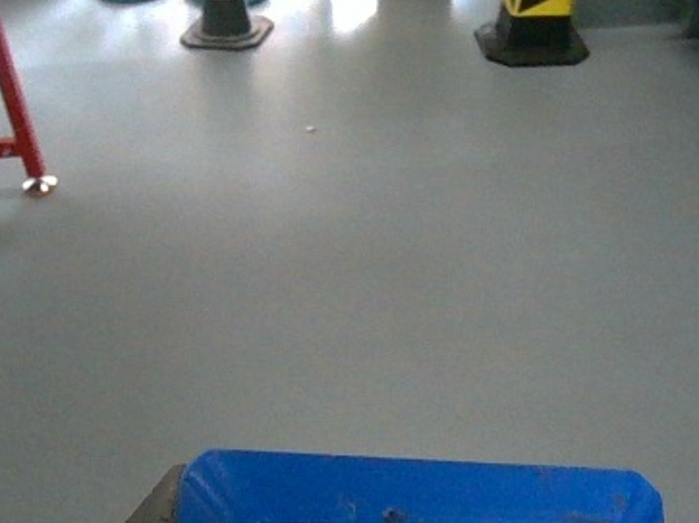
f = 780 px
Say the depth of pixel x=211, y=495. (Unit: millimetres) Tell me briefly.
The range from the camera to pixel x=211, y=495 is 68 millimeters.
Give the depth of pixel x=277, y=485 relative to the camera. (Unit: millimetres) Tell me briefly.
In camera coordinates, pixel x=277, y=485 has a depth of 68 millimeters.
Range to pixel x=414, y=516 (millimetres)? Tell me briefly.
Relative to the camera, pixel x=414, y=516 sits at a depth of 65 millimeters.
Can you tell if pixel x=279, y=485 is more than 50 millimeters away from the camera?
yes
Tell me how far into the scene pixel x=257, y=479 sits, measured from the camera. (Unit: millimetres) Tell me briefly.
Pixel x=257, y=479 sits 69 millimeters from the camera.
